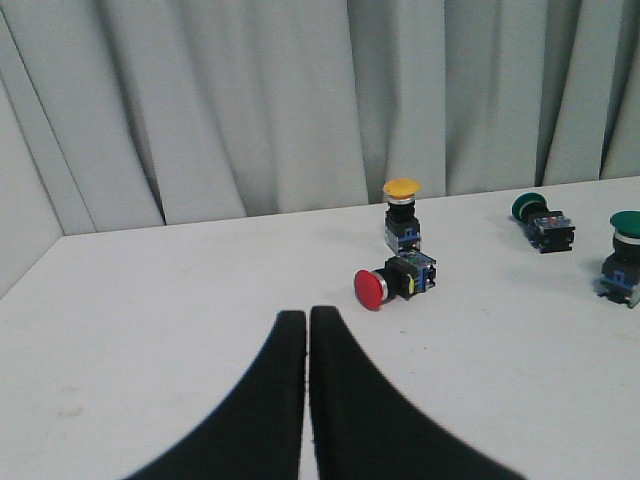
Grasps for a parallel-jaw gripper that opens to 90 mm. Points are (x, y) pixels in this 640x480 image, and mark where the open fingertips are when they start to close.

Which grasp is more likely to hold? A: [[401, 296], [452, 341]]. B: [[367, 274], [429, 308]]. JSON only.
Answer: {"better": "B", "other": "finger_hits_object"}

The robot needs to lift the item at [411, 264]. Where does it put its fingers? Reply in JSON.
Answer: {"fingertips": [[366, 312], [443, 278]]}

